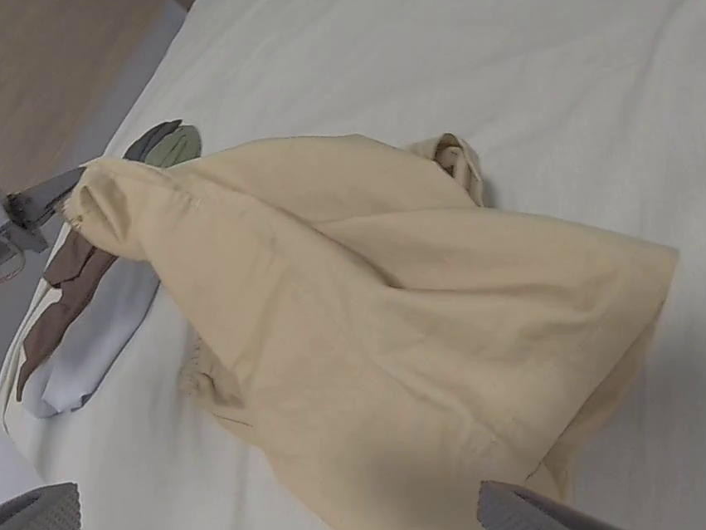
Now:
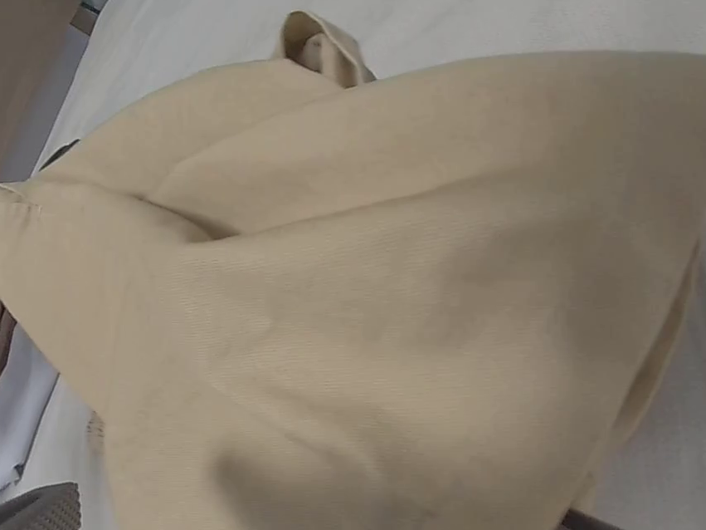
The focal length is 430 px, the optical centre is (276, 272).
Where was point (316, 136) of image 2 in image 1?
[453, 232]
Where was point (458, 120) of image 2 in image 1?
[533, 250]
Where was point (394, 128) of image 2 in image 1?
[499, 243]
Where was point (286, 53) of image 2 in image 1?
[433, 156]
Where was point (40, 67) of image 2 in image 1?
[136, 32]
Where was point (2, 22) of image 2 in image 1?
out of view
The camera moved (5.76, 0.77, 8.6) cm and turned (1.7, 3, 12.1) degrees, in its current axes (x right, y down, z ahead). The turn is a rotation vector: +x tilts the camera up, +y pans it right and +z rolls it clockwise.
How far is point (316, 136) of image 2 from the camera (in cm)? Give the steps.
Same point in image 1: (453, 232)
Lens distortion: too large to triangulate
Depth by eye ~ 11.5 cm
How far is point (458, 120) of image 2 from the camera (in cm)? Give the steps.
Same point in image 1: (533, 250)
Lens distortion: too large to triangulate
Depth by eye ~ 9.1 cm
